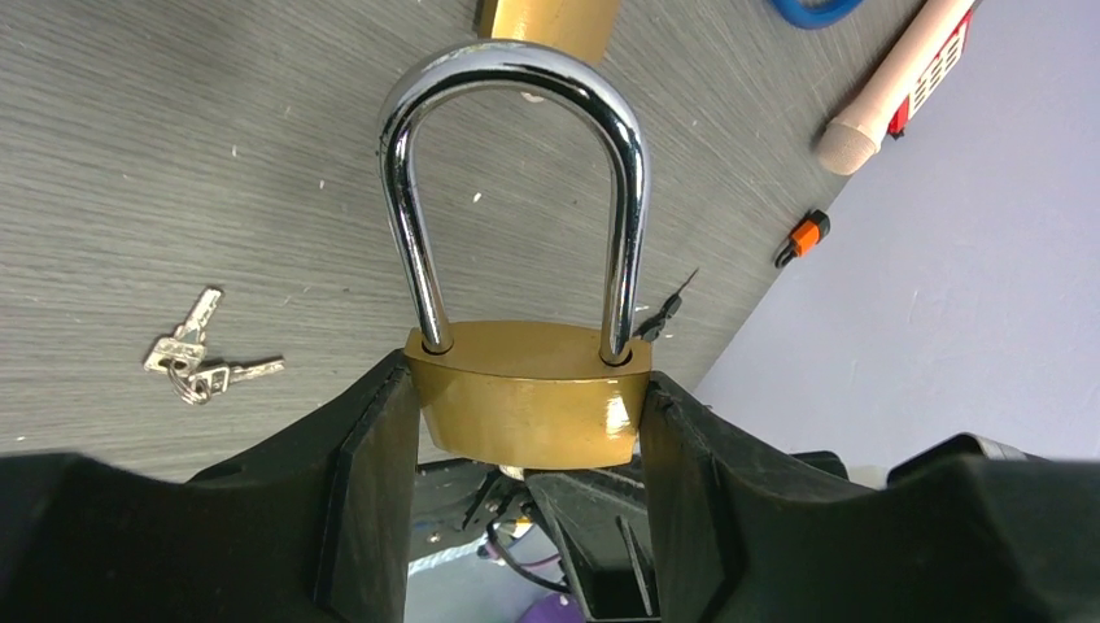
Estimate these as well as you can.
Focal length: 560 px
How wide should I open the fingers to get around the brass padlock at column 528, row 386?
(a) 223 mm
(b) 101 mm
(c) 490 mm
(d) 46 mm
(d) 46 mm

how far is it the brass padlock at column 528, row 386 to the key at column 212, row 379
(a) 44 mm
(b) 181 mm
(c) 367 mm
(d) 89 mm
(b) 181 mm

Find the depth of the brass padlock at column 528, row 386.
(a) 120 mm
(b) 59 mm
(a) 120 mm

